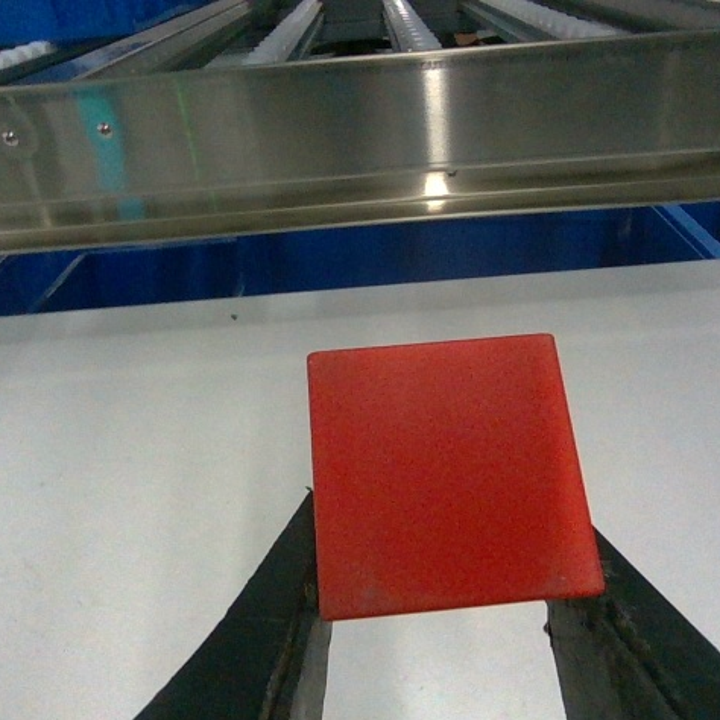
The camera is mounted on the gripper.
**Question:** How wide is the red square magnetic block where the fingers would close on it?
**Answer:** 1.3 in

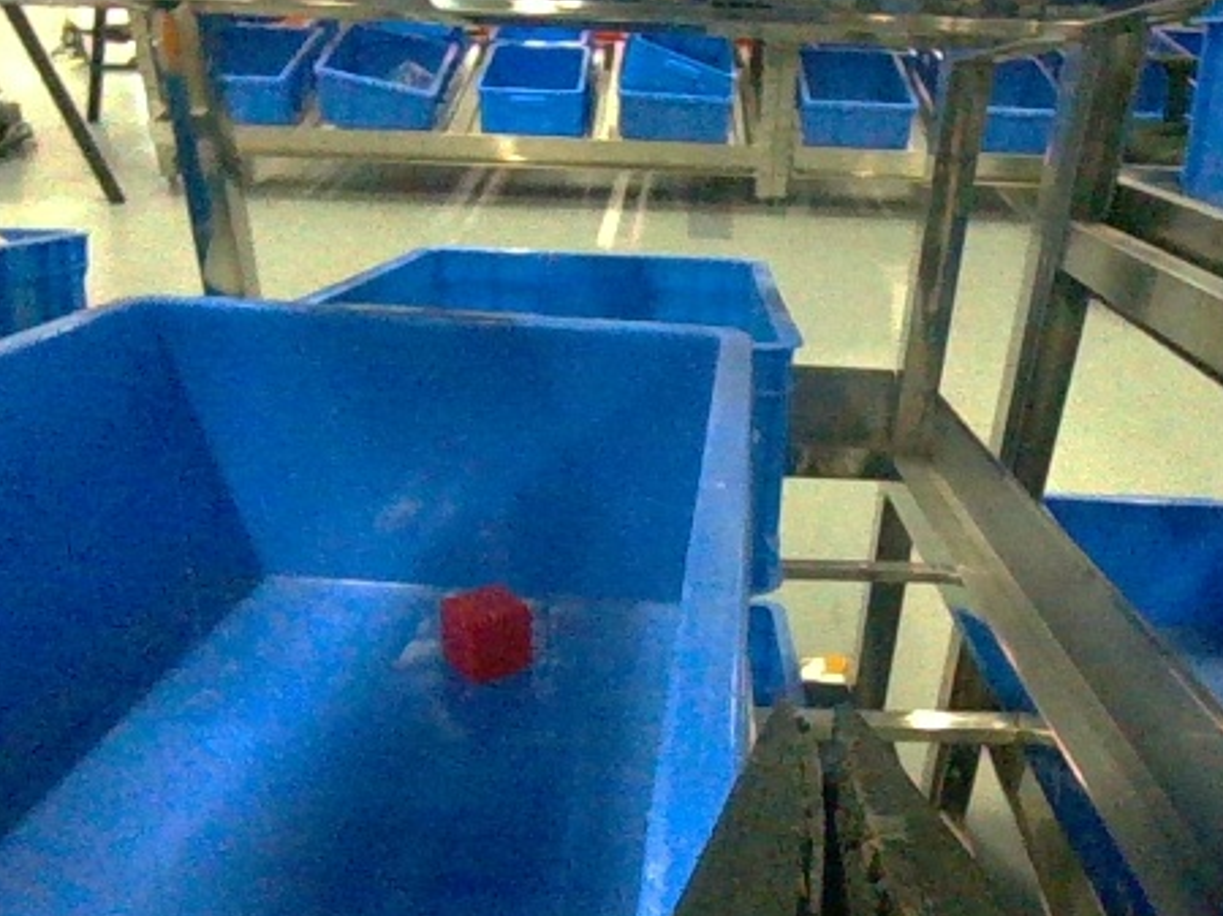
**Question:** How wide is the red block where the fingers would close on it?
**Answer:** 1.8 in

